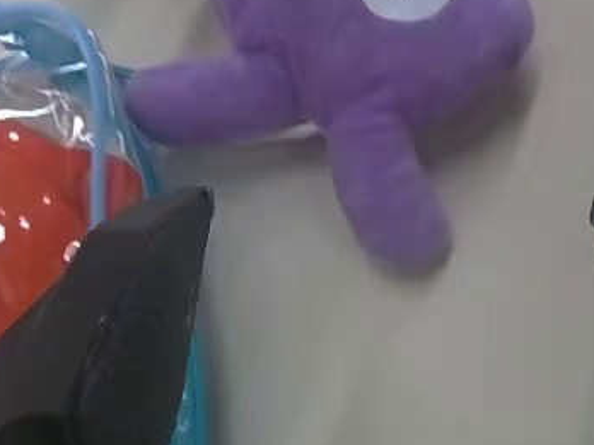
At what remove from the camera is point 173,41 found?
218 millimetres

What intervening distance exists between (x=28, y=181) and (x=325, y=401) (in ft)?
0.308

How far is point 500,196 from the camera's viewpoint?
186mm

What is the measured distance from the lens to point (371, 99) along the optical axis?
17.6 centimetres

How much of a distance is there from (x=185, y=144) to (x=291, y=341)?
2.40 inches

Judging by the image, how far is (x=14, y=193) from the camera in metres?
0.174

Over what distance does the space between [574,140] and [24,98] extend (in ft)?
0.514

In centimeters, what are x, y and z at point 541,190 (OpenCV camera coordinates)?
(6.9, -0.9, 18.5)

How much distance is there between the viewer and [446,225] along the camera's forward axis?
18.4 cm

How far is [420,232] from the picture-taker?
0.588ft

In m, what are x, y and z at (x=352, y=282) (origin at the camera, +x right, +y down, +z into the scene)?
(0.015, 0.016, 0.186)

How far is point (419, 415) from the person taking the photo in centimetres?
17.4

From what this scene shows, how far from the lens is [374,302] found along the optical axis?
184mm

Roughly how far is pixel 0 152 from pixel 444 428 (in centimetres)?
13.3

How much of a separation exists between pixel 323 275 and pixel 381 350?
26mm

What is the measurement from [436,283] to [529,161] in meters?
0.045

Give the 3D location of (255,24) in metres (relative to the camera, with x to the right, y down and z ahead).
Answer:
(-0.011, -0.053, 0.179)

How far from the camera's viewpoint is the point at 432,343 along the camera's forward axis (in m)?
0.179
